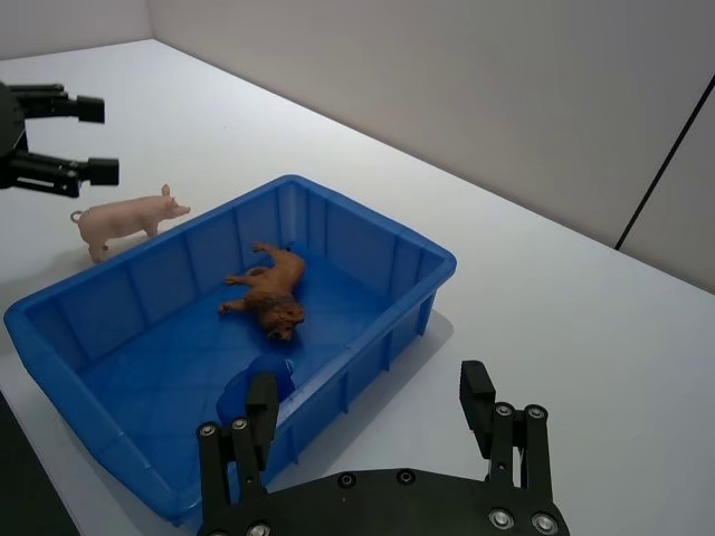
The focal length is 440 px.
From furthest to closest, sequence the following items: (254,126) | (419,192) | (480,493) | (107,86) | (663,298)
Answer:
(107,86) > (254,126) > (419,192) > (663,298) > (480,493)

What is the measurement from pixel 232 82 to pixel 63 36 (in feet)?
1.101

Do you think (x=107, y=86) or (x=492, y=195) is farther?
(x=107, y=86)

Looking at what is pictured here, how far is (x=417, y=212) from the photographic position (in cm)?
49.5

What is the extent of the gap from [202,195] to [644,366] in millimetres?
456

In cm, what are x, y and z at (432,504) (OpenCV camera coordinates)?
(1.8, 5.6, 10.4)

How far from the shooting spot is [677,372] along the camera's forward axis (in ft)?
1.146

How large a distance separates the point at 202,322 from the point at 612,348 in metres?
0.335

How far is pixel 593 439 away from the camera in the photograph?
0.299m

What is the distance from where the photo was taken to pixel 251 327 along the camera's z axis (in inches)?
13.63

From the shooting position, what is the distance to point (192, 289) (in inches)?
13.98

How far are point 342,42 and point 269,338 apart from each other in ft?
1.486

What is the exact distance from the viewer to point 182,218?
45.8 centimetres

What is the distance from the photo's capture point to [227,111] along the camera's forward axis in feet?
2.161

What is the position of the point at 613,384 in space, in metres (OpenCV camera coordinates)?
(0.199, 0.089, 0.335)

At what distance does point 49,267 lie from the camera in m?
0.388

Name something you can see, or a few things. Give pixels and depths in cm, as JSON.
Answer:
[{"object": "pale pink doll", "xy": [124, 218], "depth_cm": 38.1}]

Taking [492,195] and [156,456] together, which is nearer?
[156,456]
